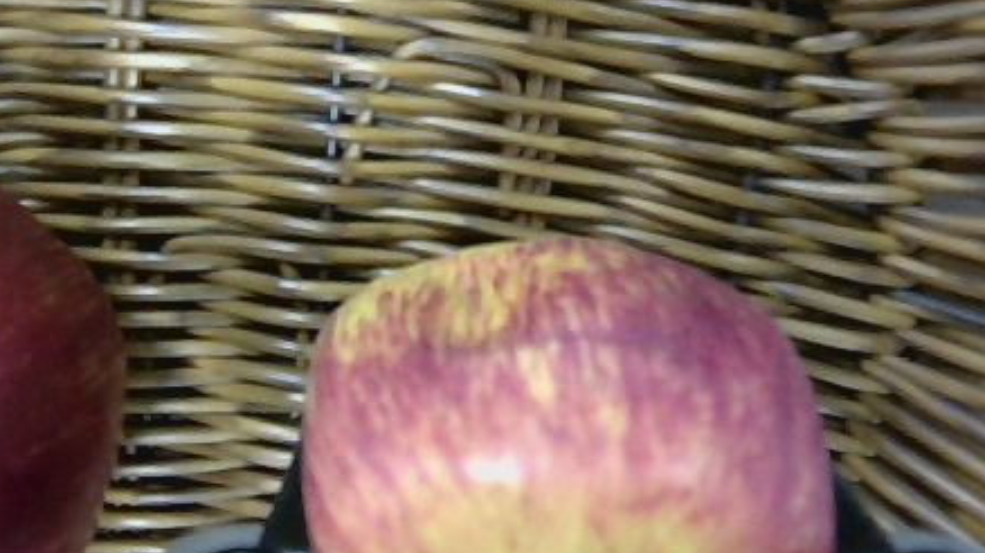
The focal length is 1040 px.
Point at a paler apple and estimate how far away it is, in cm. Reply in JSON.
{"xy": [567, 468], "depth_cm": 11.4}
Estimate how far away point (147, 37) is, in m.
0.20
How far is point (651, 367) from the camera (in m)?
0.12
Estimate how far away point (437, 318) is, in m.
0.13
